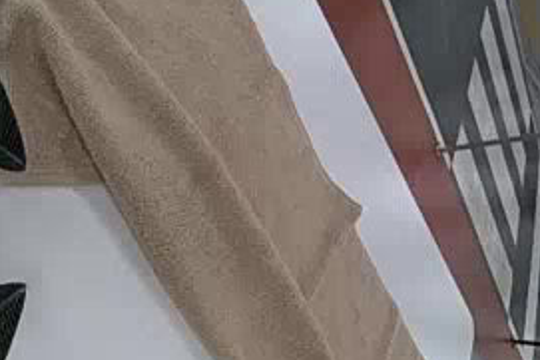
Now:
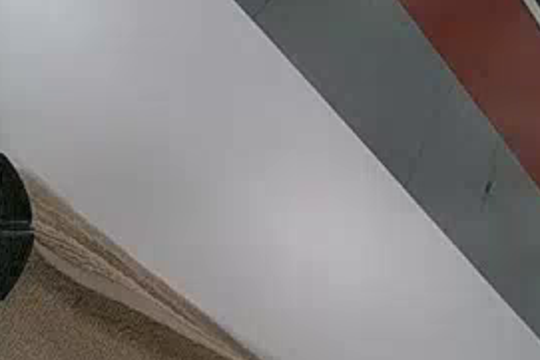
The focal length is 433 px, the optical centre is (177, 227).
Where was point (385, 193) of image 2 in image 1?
[311, 12]
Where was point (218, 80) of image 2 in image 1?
out of view
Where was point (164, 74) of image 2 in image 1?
out of view
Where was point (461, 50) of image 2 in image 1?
[332, 20]
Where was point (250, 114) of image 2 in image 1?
out of view
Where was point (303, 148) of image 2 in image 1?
out of view
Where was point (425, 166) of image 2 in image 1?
hidden
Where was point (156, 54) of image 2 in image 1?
out of view
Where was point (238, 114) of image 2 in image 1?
out of view
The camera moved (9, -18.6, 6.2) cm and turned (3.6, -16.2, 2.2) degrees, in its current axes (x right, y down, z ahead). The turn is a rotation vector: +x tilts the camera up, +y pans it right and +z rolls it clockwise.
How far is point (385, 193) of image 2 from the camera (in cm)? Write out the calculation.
Same point in image 1: (311, 12)
Lens distortion: small
Without the rotation = (311, 12) rotated by (-3.6, 16.2, -2.2) degrees = (446, 10)
Disparity in y = 10 - 193 = -183 px
Pixels from centre = 10 - 227 = -217 px
Depth = (focal length * move down - pixels from centre * move ahead) / disparity = (433 * (-18.6) - (-217) * 6.2) / (-183) = (-8053.8 - (-1345.4)) / (-183) = -6708.4 / (-183) = 36.7 cm
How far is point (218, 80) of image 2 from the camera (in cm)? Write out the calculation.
Same point in image 1: out of view, so can't triangulate
Depth: about 30.0 cm
